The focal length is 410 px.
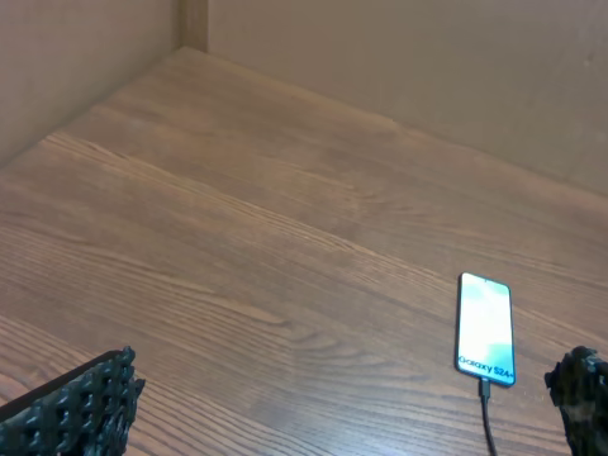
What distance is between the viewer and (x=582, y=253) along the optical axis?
0.672m

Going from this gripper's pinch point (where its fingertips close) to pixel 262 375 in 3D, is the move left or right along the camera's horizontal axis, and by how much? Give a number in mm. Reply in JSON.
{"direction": "left", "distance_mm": 51}

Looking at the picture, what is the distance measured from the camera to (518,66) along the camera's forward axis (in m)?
0.712

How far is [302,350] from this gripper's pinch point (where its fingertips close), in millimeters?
405

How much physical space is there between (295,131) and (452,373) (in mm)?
496

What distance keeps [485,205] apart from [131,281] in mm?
582

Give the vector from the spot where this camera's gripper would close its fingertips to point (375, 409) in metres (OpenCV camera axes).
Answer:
(0.074, 0.168, 0.356)

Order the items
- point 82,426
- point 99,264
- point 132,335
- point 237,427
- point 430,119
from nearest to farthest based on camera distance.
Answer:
point 82,426 < point 237,427 < point 132,335 < point 99,264 < point 430,119

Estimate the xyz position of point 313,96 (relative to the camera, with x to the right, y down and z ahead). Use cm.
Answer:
(2.1, -27.5, 86.6)

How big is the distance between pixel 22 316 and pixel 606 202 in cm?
98.1

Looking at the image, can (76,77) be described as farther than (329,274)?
Yes

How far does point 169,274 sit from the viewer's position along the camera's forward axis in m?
0.528

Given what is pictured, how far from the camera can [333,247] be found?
23.48 inches

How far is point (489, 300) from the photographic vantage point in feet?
1.853

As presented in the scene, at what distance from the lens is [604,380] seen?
0.078 meters

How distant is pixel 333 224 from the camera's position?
0.628 m

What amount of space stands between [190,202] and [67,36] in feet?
1.054

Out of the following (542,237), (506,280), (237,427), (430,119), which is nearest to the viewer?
(237,427)

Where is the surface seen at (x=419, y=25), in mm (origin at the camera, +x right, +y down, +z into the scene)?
(210, -365, 728)

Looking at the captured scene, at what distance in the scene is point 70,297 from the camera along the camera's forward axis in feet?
1.603

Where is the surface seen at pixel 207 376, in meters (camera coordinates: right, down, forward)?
(-0.103, 0.160, 0.450)

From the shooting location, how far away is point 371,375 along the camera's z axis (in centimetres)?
47.6

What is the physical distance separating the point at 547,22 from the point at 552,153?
0.832 ft

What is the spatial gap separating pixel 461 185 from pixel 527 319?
280 mm

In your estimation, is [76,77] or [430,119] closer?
[76,77]

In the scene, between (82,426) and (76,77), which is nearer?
(82,426)

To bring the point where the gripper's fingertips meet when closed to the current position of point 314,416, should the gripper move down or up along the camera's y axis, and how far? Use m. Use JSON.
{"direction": "down", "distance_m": 0.167}
